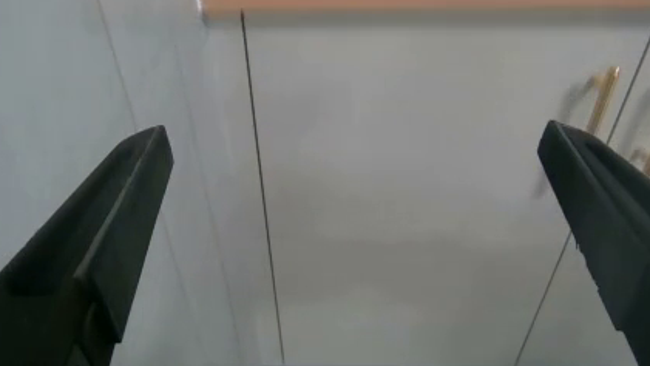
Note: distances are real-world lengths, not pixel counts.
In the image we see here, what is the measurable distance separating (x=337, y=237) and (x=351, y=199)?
0.230 ft

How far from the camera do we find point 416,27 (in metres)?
0.443

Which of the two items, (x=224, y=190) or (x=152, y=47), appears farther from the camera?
(x=224, y=190)

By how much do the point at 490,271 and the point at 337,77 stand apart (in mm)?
384

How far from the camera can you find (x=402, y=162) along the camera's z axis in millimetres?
557

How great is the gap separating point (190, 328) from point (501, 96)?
1.181 feet

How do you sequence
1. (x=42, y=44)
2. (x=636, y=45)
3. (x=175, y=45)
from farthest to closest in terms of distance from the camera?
(x=636, y=45)
(x=175, y=45)
(x=42, y=44)

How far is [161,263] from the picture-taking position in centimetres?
33.3

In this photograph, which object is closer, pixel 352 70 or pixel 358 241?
pixel 352 70

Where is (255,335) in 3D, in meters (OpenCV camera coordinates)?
(-0.104, 0.227, 0.759)

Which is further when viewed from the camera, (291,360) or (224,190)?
(291,360)

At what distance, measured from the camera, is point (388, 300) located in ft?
2.439

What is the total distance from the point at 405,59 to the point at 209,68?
0.589 ft

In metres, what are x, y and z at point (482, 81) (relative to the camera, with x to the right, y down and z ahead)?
(0.153, -0.099, 0.484)

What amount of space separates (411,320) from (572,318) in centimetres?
24.5

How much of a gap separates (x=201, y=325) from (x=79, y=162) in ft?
0.845

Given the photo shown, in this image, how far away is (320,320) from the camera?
778 mm

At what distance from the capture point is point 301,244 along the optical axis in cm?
65.5

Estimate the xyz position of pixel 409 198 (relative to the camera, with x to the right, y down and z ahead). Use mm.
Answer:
(101, 17, 599)

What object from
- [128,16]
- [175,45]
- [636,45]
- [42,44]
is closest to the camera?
[42,44]

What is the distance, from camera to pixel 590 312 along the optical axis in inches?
30.07

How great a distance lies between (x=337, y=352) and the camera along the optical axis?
84.1 centimetres

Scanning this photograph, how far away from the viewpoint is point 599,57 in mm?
470
